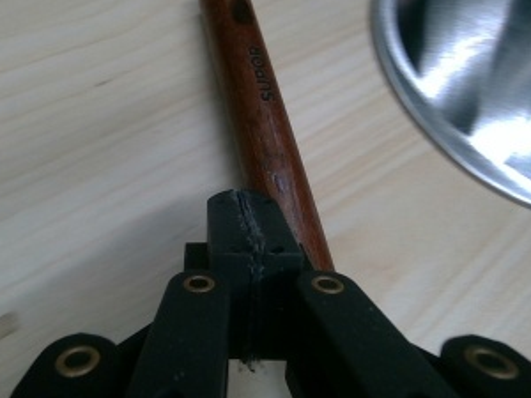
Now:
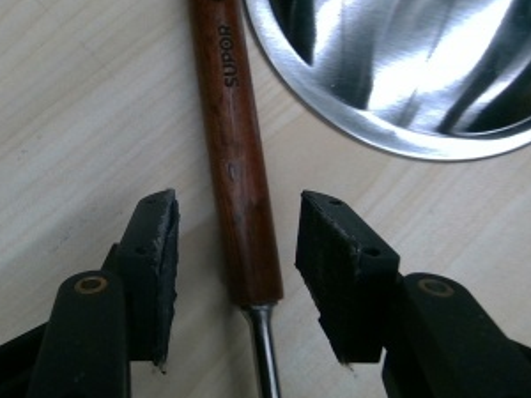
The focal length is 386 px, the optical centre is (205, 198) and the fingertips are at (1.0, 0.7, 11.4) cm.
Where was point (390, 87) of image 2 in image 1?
[502, 137]
